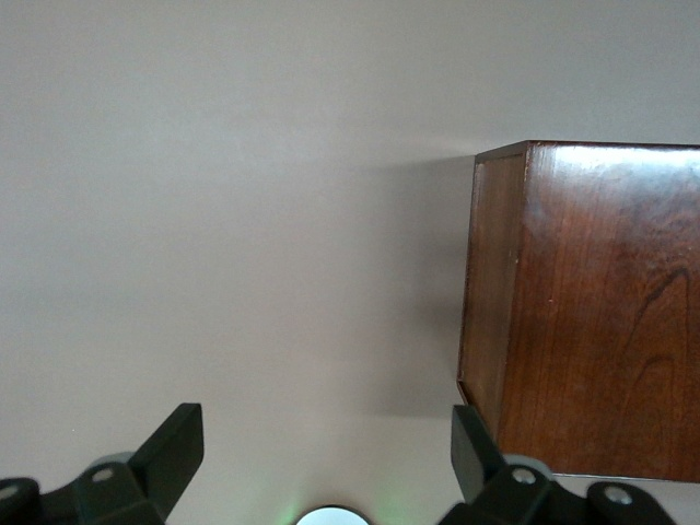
Find the box. Give the pixel, then the depth in centimeters. 592,316, 41.5 centimetres
I want to know how far the point at 376,386 is from the camera. I need it in centimeters. About 66.8 centimetres.
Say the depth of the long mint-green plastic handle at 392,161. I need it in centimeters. No long mint-green plastic handle in view, so I can't say.
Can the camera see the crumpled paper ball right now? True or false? False.
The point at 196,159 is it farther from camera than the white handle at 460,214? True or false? I can't spot any white handle.
